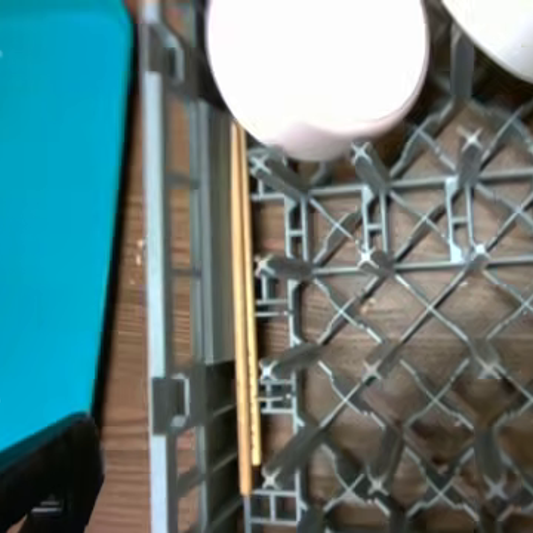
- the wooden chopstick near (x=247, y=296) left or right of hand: left
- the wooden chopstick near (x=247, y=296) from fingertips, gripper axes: 5.3 cm left, then 7.8 cm down, then 20.4 cm forward
